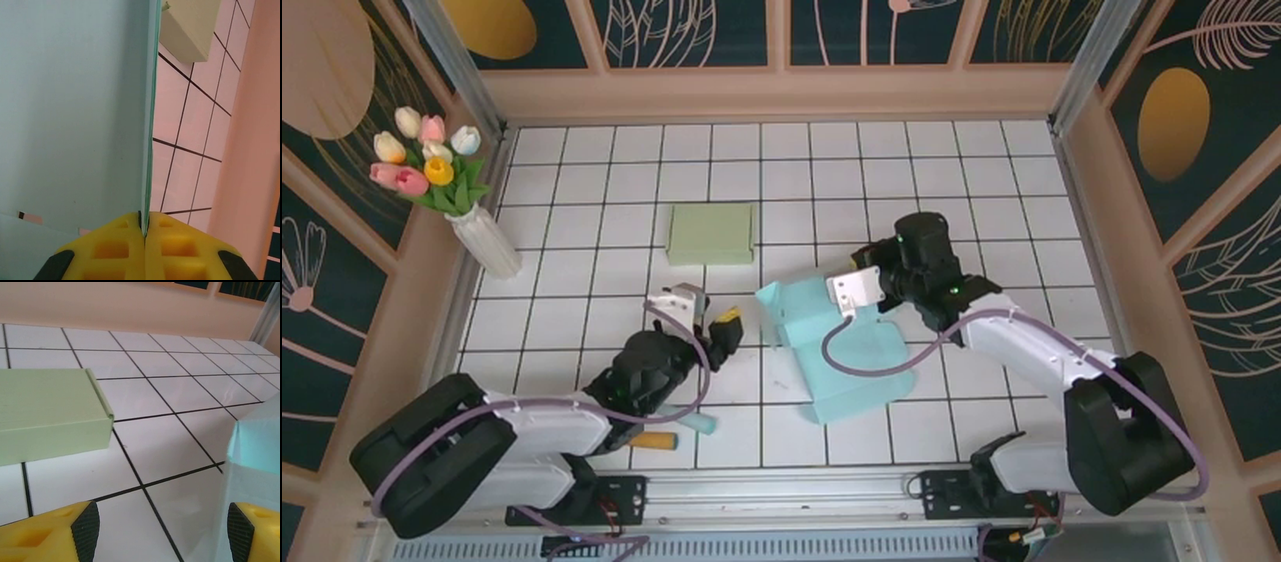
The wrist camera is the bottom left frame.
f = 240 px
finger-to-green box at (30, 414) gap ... 179 mm.
